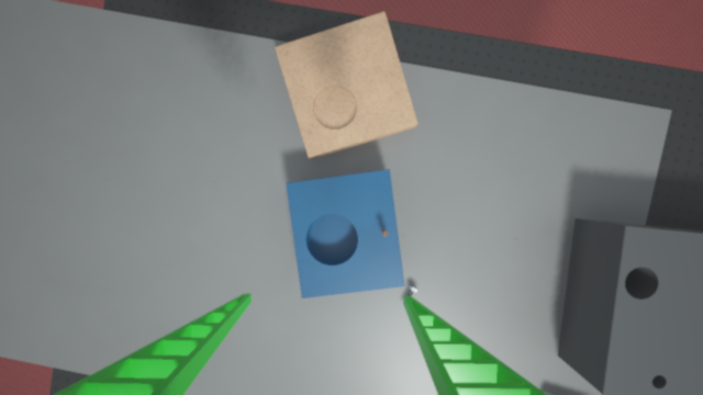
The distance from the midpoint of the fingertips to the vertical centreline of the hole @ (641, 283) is 247 mm.
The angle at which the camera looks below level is 87°.
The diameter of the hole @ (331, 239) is 48 mm.
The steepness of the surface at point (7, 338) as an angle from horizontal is 0°.
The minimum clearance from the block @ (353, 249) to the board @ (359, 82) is 22 mm.
